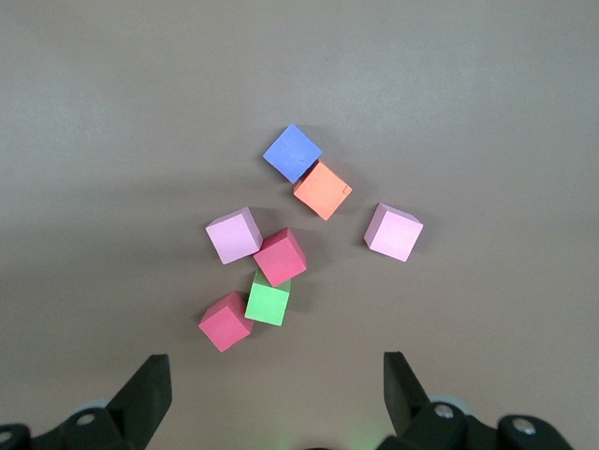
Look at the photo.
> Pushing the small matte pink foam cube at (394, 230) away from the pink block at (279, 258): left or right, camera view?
Right.
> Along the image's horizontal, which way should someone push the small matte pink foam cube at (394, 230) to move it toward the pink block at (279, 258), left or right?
Left.
